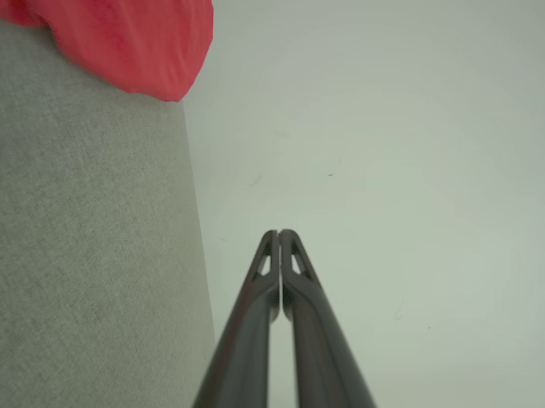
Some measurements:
Measure the straight-line distance from the spot at x=202, y=178 to the garment @ x=137, y=45. I need it in centimetres. 44.4 cm
What's the camera depth reading for the spot at x=510, y=106? I need it in centimetres. 55.2 cm
How far is the garment @ x=137, y=45 from where the picture was taken? I need it in centimetres. 17.7 cm
Give the depth of the spot at x=529, y=370 relative to the camera. I need it in centimetres. 91.2 cm
How far is the spot at x=79, y=377 away from the spot at x=529, y=370? I need it in centimetres. 137.2 cm
